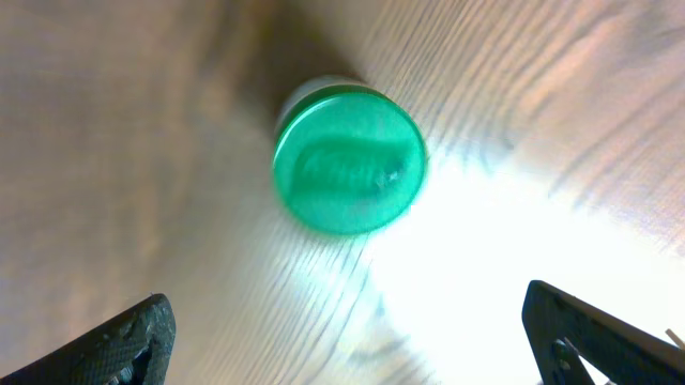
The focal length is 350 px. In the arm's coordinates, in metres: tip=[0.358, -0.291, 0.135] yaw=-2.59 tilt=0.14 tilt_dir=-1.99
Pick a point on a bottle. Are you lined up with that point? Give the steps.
Bottle: at (348, 160)
Where the gripper would land: (322, 218)
Offset right in the picture: about 0.011 m
Offset up in the picture: about 0.026 m
Picture right, in the arm's axes = (cos(yaw), sin(yaw)) = (cos(-2.59), sin(-2.59)) = (-0.852, -0.524)
Picture up, in the arm's axes = (-sin(yaw), cos(yaw)) = (0.524, -0.852)
Move = offset right * picture right + offset up * picture up = 0.011 * (-0.852, -0.524) + 0.026 * (0.524, -0.852) = (0.004, -0.028) m
Target = tip + move = (0.358, -0.291) + (0.004, -0.028) = (0.362, -0.319) m
Distance to move = sqrt(0.004^2 + (-0.028)^2) = 0.028 m
Lined up (within 0.02 m)? 0.028 >= 0.02, so no
